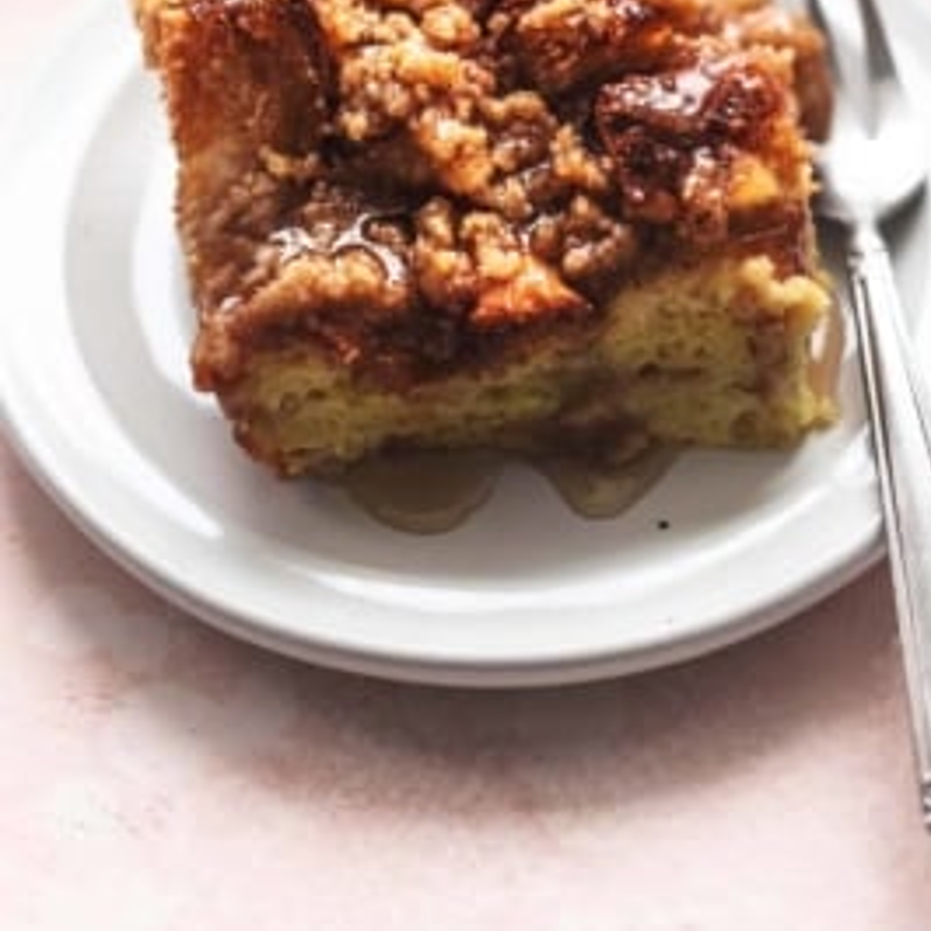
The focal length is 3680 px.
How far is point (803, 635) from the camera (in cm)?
61.4
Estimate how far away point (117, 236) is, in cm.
66.8
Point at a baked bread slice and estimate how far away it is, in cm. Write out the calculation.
Position in the image: (481, 173)
Edge pixels: (138, 5), (817, 327)
Apparent size = √((817 − 138)² + (327 − 5)²) = 751 px
Real size ≈ 12.6 cm
Distance = focal length × real size / apparent size = 3680 × 12.6 / 751 = 61.7 cm
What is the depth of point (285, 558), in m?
0.610
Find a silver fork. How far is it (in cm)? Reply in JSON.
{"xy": [915, 460], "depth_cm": 60.6}
